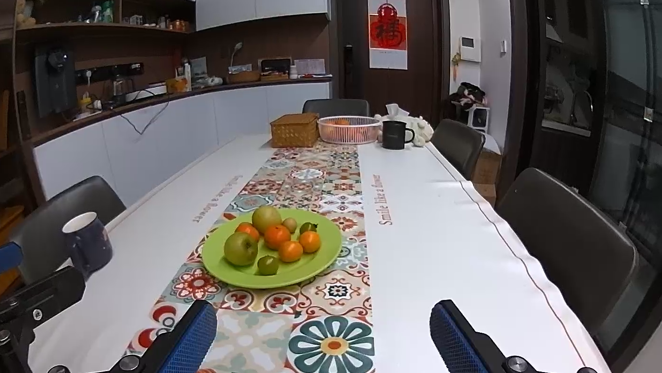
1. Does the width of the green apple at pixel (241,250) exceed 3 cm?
yes
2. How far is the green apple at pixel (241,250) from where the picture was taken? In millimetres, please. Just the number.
392
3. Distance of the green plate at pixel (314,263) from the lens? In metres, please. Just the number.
0.40
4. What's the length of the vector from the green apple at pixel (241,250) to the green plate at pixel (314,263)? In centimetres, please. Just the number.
10
